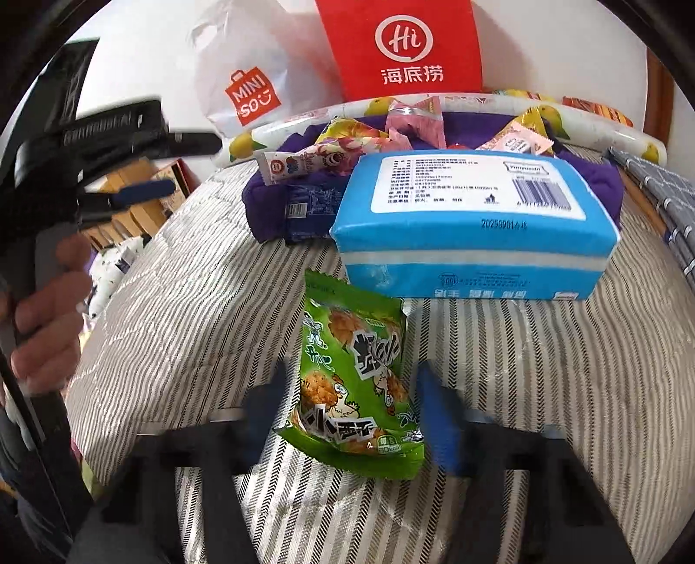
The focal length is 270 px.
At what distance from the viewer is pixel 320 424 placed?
9.3cm

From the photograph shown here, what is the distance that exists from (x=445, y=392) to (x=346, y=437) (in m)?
0.040

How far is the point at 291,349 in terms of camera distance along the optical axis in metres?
0.153

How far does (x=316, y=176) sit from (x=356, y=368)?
7.68 inches

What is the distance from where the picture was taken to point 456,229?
0.370 feet

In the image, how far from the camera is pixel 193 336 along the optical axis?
179 mm

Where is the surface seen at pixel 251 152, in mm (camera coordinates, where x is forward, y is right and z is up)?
(395, -179, 250)

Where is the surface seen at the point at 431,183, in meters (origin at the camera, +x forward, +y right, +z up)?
(0.128, 0.041, 0.059)

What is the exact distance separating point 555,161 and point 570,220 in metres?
0.071

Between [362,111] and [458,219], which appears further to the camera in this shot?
[362,111]

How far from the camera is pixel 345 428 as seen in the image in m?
0.090

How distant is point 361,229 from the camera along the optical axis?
0.125m

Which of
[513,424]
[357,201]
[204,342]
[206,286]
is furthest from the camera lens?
[206,286]

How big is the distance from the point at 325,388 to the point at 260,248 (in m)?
0.175

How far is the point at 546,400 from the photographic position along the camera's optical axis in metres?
0.100

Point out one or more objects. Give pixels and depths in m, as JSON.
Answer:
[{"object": "green snack packet", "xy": [354, 382], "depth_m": 0.086}, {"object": "blue tissue pack", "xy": [474, 226], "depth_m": 0.109}]

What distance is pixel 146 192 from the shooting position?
0.156 metres

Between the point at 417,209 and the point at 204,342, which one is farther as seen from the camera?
the point at 204,342
